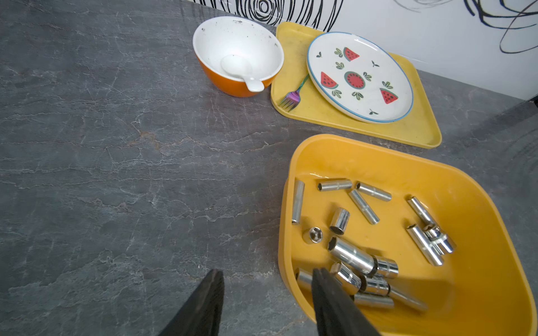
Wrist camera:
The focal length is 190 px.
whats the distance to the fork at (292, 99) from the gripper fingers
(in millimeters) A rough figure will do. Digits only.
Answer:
252
